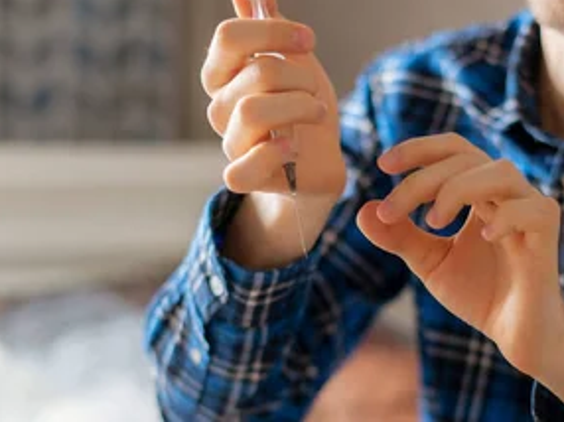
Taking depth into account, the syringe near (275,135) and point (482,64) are 27.7 centimeters apart.
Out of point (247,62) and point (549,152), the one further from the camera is point (549,152).
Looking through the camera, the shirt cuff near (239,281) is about 106.4 centimeters away.
